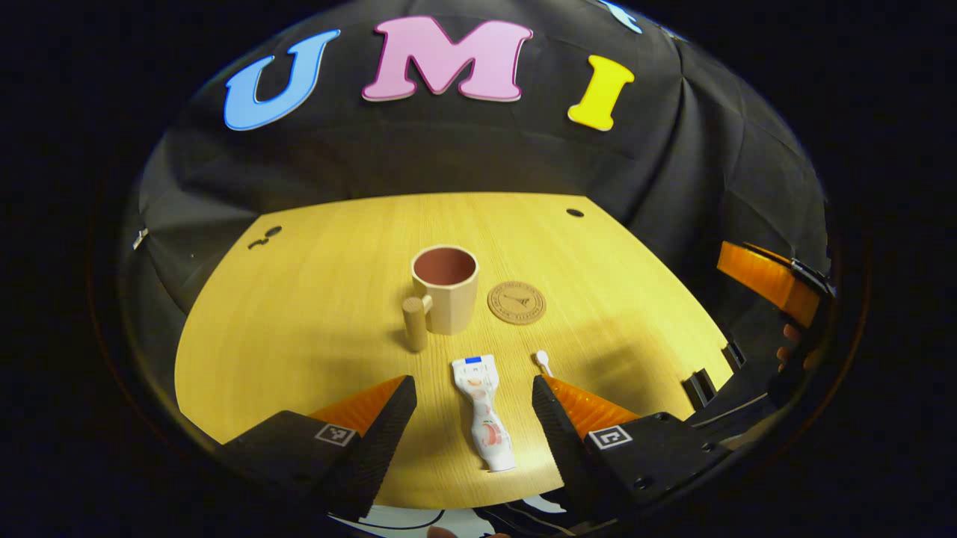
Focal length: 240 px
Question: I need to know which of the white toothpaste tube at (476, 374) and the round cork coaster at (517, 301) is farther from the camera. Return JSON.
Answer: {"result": "round cork coaster"}

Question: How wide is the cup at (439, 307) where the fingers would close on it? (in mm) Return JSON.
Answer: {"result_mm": 70}

